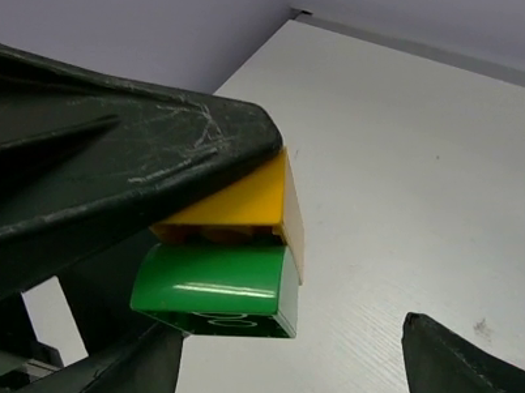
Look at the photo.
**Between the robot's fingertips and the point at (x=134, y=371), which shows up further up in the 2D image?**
the robot's fingertips

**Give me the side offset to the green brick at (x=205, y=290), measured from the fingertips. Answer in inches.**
0.7 in left

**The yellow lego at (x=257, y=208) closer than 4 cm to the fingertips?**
nope

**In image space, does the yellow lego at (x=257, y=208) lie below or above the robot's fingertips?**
above

